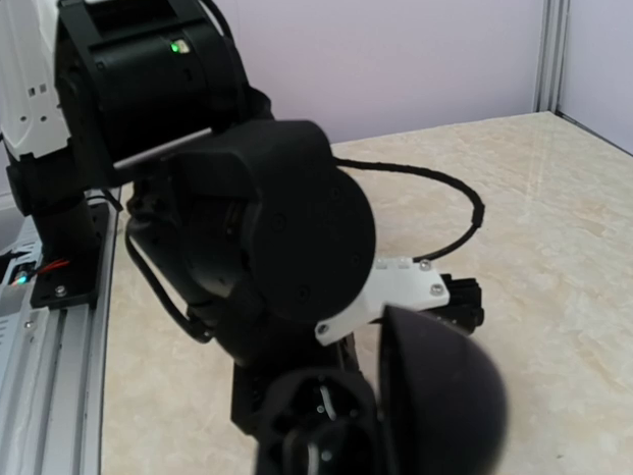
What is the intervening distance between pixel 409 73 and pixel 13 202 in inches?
24.77

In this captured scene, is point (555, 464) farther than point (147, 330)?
No

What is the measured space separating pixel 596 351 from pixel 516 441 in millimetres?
118

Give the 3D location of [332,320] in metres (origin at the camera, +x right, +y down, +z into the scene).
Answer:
(0.008, 0.041, 0.257)

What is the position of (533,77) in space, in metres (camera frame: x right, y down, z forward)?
(0.388, -0.284, 0.868)

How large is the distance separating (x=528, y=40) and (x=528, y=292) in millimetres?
565

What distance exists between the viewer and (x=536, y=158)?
0.689m

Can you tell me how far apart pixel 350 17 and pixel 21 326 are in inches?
23.40

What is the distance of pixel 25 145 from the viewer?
1.422 feet

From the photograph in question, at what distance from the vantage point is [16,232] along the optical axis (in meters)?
0.610

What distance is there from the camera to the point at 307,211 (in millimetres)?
177

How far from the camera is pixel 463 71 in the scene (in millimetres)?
826

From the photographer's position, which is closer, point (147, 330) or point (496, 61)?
point (147, 330)

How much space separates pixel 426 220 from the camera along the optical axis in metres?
0.567

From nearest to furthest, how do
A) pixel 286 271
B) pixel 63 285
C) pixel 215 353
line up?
pixel 286 271, pixel 215 353, pixel 63 285

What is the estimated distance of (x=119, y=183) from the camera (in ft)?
0.696

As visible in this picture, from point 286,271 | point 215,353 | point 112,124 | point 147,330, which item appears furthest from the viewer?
point 147,330

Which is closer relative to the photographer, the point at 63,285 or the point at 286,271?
the point at 286,271

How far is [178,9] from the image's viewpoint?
0.221 meters

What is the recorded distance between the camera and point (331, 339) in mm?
261

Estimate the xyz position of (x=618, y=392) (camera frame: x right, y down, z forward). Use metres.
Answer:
(0.225, 0.116, 0.348)

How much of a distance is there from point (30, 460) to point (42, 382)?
0.077 m

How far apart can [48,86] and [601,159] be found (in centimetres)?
68.9
